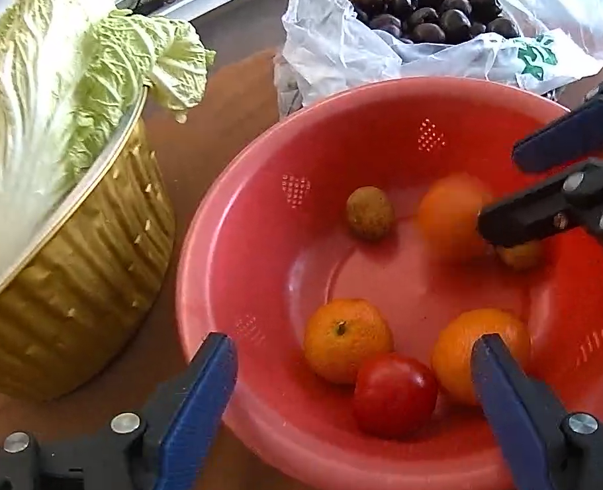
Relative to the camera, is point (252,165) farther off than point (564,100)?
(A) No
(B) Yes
(A) No
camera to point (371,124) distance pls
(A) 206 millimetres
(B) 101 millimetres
(A) 206 millimetres
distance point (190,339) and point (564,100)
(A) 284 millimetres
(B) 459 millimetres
(A) 284 millimetres
